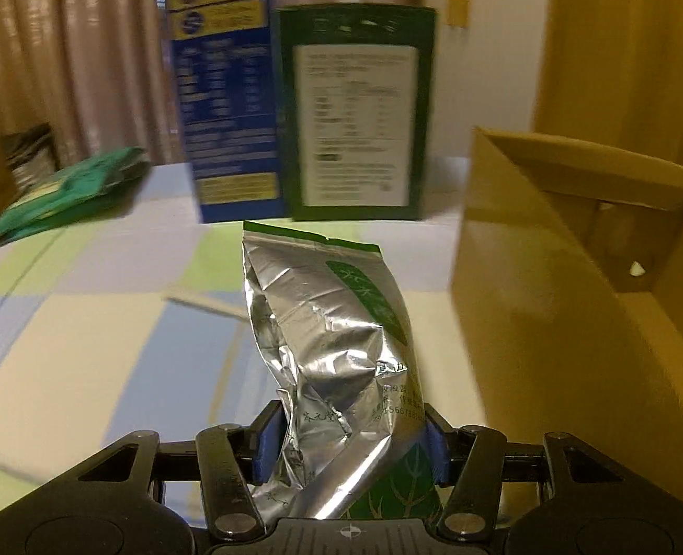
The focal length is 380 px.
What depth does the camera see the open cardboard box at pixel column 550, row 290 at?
5.0 inches
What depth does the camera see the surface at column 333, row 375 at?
4.8 inches
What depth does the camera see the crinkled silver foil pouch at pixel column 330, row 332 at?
5.2 inches
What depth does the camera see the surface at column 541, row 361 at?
5.3 inches
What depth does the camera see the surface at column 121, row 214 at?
16.2 inches
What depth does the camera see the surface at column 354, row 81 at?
11.4 inches
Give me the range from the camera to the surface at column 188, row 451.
3.2 inches
